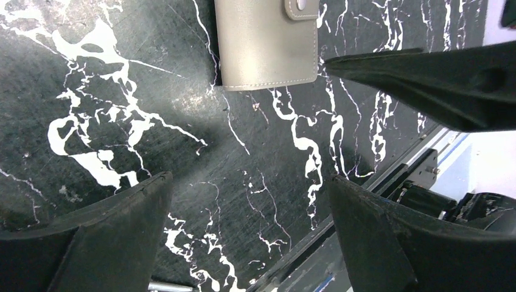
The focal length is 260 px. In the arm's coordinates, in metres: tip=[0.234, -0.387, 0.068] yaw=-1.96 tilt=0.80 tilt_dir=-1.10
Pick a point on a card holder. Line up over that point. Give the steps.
Card holder: at (266, 28)
Where the gripper would land: (208, 154)
Error right in the picture ≈ 0.029 m
Error up in the picture ≈ 0.084 m
Picture right, in the arm's axes = (cos(yaw), sin(yaw)) = (cos(-1.96), sin(-1.96)) = (-0.379, -0.925)
Picture up, in the arm's axes = (-sin(yaw), cos(yaw)) = (0.925, -0.379)
Move = error right × picture right + error up × picture up = 0.029 × (-0.379, -0.925) + 0.084 × (0.925, -0.379) = (0.067, -0.059) m
Target = tip + move = (0.234, -0.387) + (0.067, -0.059) = (0.301, -0.446) m
Length of the move = √(0.067² + (-0.059)²) = 0.089 m
Lined up to begin with (within 0.02 m)? 0.089 ≥ 0.02, so no
